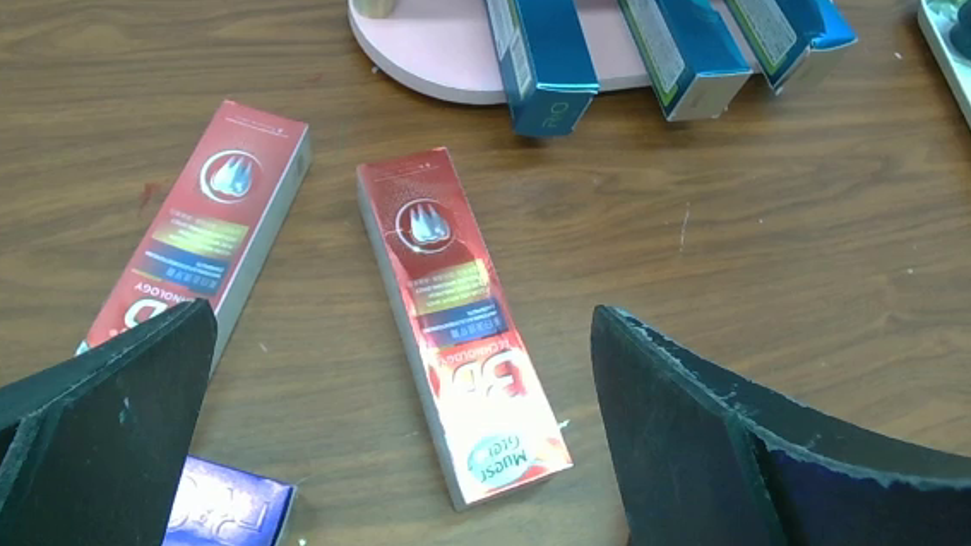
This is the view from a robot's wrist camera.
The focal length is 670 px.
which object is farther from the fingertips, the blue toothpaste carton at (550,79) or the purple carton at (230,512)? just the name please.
the blue toothpaste carton

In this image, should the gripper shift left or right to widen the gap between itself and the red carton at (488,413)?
left

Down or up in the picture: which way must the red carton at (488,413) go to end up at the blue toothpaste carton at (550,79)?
up

